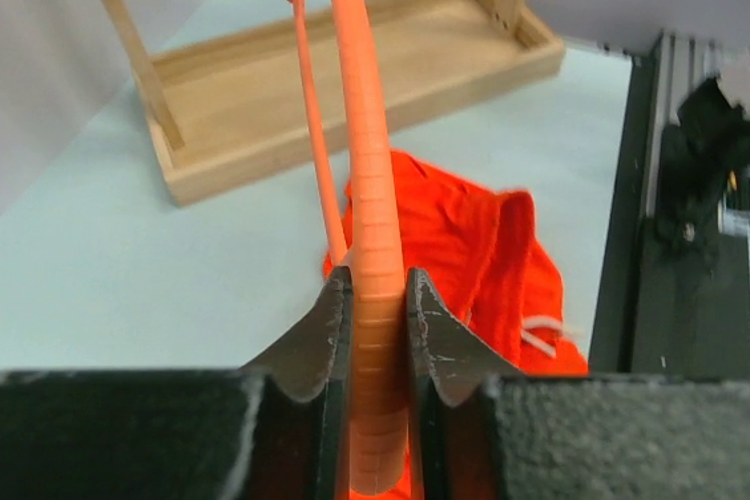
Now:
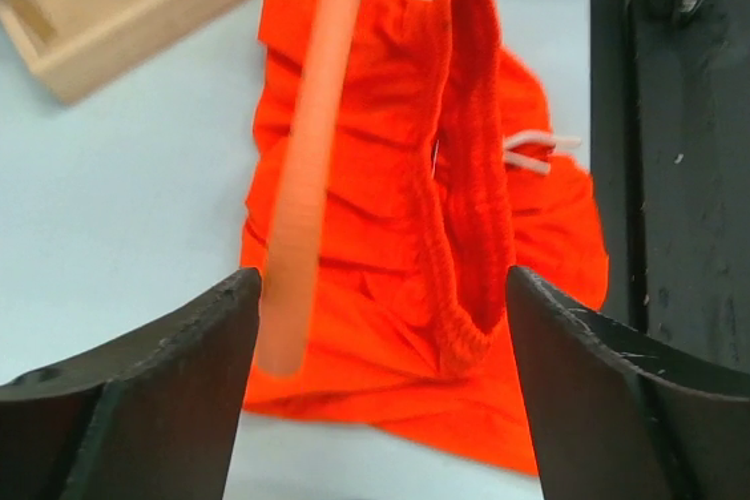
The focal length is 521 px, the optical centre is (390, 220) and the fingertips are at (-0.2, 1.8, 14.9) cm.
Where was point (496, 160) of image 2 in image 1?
[515, 336]
